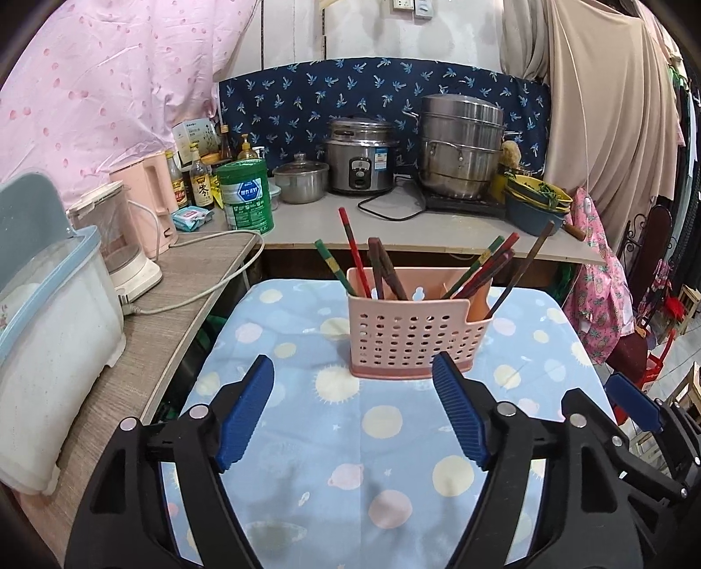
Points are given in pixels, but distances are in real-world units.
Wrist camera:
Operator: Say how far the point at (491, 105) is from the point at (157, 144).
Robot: 104 centimetres.
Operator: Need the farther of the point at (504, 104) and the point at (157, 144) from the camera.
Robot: The point at (504, 104).
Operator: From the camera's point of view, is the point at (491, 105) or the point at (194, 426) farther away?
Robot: The point at (491, 105).
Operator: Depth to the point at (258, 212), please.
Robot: 62 centimetres.
